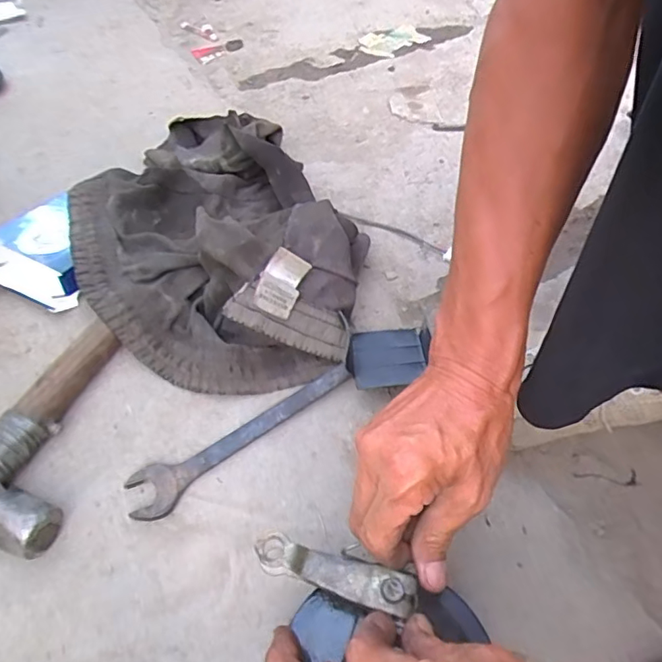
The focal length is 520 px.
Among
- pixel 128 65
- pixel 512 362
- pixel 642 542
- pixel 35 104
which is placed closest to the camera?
pixel 512 362

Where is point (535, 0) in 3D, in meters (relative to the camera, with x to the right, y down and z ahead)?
(0.104, -0.167, 0.264)

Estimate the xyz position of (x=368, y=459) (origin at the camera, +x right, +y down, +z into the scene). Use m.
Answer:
(0.022, 0.075, 0.305)

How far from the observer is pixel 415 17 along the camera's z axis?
971mm

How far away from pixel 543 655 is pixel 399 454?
0.180m

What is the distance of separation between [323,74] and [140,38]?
0.316 meters

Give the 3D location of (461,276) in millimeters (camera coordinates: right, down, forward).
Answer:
(80, -34, 322)

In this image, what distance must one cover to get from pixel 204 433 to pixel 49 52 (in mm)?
721

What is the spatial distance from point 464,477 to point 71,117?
0.700 metres

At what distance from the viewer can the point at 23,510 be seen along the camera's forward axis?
0.352m

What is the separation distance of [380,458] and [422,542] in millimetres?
62

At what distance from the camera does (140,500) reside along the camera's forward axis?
0.395m

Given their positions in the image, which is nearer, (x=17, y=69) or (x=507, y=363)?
(x=507, y=363)

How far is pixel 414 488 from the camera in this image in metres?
0.283

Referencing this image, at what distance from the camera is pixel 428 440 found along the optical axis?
294 millimetres

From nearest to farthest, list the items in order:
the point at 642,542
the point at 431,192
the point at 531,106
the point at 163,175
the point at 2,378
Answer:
the point at 531,106, the point at 642,542, the point at 2,378, the point at 163,175, the point at 431,192

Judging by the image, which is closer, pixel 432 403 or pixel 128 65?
pixel 432 403

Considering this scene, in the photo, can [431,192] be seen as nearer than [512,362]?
No

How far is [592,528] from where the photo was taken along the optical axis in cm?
40.1

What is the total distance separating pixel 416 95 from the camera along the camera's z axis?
0.799m

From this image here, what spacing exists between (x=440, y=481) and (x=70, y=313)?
0.392 metres

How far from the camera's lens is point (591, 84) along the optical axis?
0.277 m

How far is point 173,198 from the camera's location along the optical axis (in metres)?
0.577
